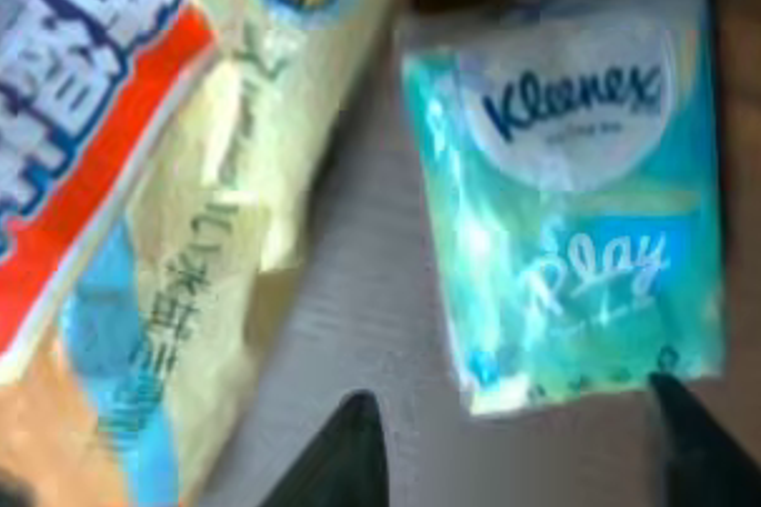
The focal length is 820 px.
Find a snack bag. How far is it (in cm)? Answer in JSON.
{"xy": [26, 136], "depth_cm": 11.9}
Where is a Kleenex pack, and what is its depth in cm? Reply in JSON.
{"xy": [573, 222], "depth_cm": 13.9}
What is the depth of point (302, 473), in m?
0.075
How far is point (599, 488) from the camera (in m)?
0.198
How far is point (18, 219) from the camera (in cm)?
11.9
